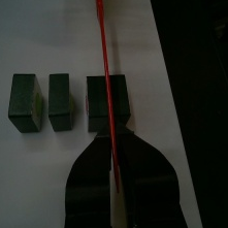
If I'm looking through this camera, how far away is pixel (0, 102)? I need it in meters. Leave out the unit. 0.179
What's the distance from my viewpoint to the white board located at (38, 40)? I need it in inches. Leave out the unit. 8.1
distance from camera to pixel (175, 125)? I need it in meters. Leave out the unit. 0.206
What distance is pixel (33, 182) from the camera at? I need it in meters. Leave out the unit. 0.164
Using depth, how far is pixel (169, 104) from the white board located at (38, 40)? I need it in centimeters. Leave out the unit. 18.1
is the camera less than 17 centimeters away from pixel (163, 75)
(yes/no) No.
